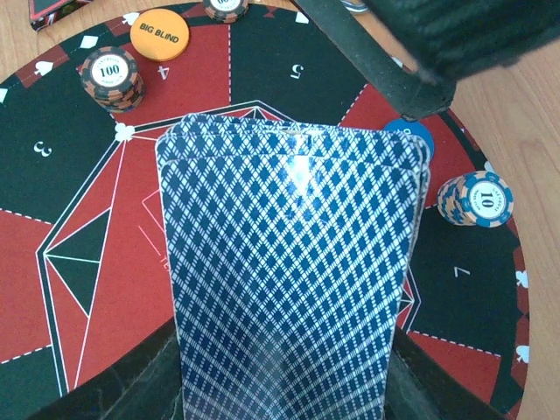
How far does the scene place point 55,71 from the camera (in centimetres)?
28.1

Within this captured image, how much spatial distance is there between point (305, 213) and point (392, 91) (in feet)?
0.23

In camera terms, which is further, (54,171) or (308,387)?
(54,171)

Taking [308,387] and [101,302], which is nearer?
[308,387]

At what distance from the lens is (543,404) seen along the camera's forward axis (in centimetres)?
27.0

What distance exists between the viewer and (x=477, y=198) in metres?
0.25

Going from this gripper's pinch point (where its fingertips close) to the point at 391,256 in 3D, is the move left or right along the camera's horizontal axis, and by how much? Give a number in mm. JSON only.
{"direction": "right", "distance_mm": 20}

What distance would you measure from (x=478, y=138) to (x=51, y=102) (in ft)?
1.21

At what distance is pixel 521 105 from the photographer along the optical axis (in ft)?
1.04

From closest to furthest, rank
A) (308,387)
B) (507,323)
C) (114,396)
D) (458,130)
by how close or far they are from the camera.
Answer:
(114,396) → (308,387) → (507,323) → (458,130)

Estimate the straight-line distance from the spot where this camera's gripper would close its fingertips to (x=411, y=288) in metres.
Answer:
0.21

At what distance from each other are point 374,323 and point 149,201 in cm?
23.6

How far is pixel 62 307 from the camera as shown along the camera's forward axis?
0.25 metres

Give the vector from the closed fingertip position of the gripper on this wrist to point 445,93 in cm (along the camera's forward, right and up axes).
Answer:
(1.3, 5.1, 6.9)

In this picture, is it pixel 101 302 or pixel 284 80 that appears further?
pixel 284 80

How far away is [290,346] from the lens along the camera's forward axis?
0.07 metres

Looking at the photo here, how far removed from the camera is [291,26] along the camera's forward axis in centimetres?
30.8

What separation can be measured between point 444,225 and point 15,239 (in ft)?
1.12

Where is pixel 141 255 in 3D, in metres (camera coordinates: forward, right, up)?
(0.262, -0.106, -0.037)

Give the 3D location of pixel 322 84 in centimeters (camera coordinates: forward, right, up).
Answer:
(30.1, 3.8, 10.9)

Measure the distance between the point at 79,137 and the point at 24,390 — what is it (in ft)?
0.62

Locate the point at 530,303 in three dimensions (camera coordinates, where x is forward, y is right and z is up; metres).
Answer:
(0.284, 0.210, -0.079)

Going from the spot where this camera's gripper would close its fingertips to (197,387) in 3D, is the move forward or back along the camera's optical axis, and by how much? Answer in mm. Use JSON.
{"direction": "back", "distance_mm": 28}

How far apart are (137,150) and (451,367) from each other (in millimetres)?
303

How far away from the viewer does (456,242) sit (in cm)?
28.5

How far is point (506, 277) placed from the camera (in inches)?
11.13

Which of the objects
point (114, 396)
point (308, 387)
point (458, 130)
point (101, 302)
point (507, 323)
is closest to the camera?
point (114, 396)
